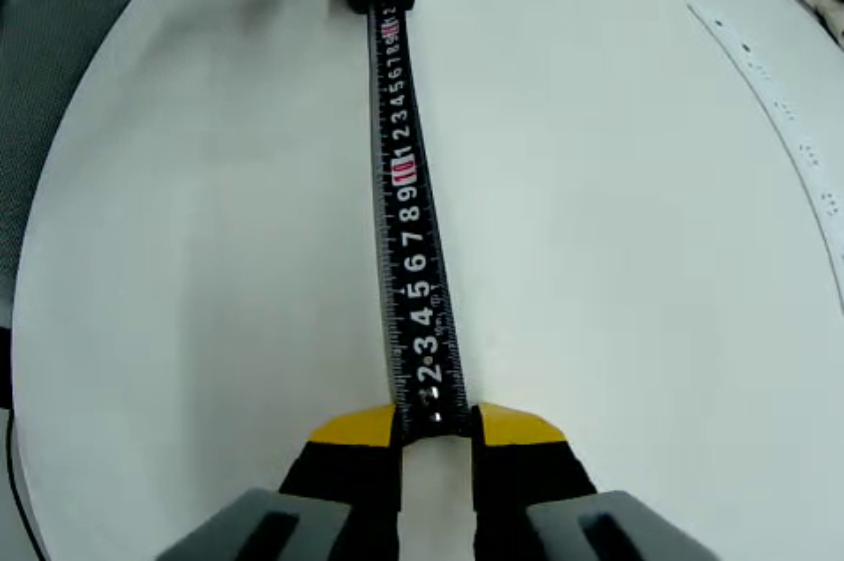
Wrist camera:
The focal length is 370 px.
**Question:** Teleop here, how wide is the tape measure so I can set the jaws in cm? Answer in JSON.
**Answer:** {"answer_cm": 2.4}

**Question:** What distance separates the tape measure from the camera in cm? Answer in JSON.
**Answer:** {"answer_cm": 11.6}

